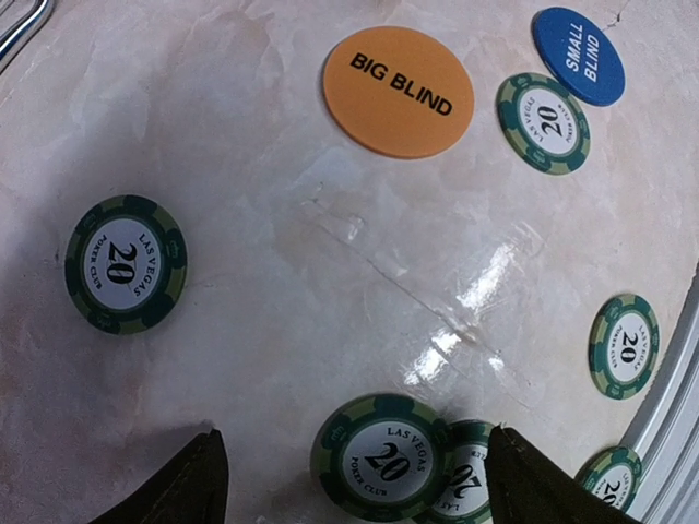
The green chip at (x=381, y=459) closer than 0.05 meters to the lens?
=> No
From where this photo was taken, how far away is the point at (x=244, y=212)? No need to be exact. Tell me briefly.
=> Somewhere near 0.10 meters.
For the log: distance between the point at (x=244, y=212) and the green chip at (x=381, y=459)? No need to be exact. Tell me briefly.
=> Approximately 0.08 meters.
